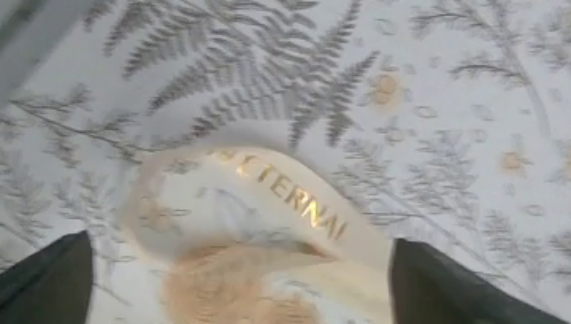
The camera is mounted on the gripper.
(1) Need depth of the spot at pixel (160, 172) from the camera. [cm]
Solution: around 29.4cm
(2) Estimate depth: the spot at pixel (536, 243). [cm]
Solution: around 35.5cm
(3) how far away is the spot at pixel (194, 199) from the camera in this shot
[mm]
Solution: around 299mm
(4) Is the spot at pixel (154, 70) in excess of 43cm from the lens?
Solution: no
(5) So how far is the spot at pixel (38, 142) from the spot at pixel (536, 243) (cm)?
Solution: around 24.9cm
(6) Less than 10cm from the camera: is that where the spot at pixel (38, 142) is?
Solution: no
